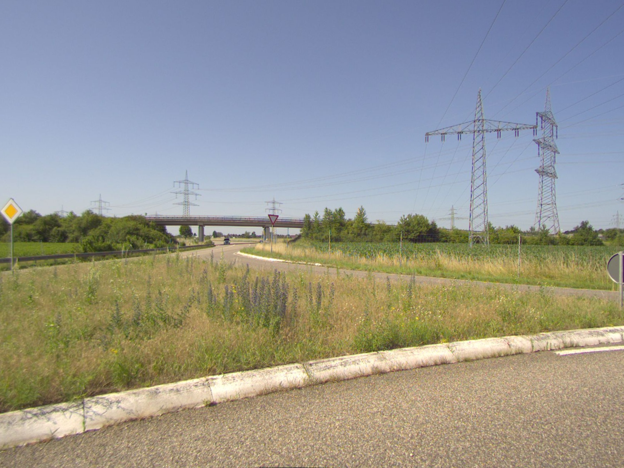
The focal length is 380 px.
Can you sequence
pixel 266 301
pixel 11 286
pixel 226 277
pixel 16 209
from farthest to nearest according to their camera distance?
pixel 16 209 → pixel 226 277 → pixel 11 286 → pixel 266 301

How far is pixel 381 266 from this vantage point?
18.8 m

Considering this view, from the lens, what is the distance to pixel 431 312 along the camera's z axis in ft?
21.1

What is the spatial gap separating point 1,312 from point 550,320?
8718 millimetres

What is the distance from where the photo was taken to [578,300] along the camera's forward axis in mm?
7632

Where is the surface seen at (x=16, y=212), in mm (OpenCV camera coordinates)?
(-9259, -638, 11625)

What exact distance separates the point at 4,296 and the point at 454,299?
9.06 m

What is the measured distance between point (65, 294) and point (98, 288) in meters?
1.05

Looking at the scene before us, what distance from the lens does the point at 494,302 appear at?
6182 mm

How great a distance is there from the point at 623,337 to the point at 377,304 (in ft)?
12.0

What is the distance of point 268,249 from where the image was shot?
30.1 meters

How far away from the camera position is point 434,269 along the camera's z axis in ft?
57.8

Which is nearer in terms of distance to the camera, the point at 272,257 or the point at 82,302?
the point at 82,302

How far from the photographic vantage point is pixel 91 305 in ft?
21.9

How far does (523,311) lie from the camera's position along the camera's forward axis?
6238 millimetres

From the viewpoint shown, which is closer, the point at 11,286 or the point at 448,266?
the point at 11,286

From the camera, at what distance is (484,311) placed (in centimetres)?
603

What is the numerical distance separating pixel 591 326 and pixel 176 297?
7.21 meters

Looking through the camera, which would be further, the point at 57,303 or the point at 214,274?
the point at 214,274

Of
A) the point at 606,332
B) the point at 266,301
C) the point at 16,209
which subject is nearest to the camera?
the point at 266,301

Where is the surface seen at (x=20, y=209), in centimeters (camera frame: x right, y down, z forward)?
(-909, -72, 1155)

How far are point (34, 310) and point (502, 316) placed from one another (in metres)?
7.55

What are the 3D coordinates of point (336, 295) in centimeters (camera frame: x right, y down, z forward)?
(52, 126, 816)
